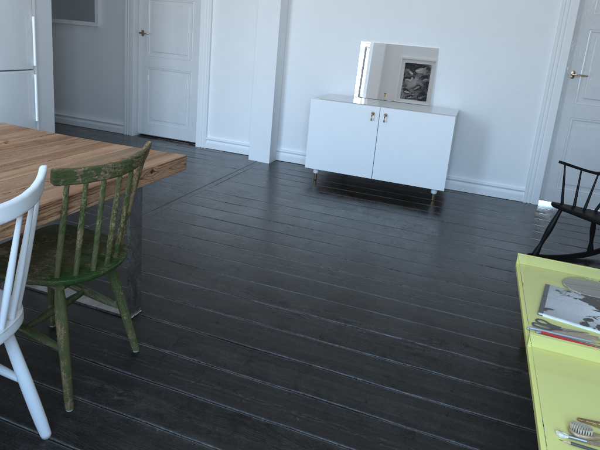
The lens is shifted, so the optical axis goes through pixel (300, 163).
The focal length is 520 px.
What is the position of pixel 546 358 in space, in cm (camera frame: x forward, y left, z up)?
(879, -421, -332)

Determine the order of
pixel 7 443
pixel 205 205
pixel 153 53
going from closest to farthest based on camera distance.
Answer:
pixel 7 443
pixel 205 205
pixel 153 53

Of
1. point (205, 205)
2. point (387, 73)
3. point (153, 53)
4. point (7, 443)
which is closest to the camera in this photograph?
point (7, 443)

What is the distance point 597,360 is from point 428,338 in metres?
8.25

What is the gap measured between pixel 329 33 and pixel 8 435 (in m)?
4.01

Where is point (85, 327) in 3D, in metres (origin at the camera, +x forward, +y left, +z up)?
(2.13, 0.89, -0.68)

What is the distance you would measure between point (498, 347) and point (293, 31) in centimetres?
350

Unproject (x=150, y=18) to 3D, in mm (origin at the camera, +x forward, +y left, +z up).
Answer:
(5491, 1593, 1543)

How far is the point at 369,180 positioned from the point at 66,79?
12.2ft

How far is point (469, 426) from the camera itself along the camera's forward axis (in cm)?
176

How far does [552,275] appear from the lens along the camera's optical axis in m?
8.80

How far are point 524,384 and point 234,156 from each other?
3.71 metres

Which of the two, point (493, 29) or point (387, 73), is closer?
point (493, 29)

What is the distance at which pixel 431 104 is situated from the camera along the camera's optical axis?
4632 mm

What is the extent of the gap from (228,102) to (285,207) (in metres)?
1.87

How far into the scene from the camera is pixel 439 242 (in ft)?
11.2

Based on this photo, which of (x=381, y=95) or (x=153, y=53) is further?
(x=153, y=53)

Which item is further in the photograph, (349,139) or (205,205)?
(349,139)

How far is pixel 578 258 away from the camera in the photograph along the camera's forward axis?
3339mm

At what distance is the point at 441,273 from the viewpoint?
2.94m

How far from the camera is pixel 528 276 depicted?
28.8 feet

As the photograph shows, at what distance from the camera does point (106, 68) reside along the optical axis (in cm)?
573

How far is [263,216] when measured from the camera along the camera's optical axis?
360cm
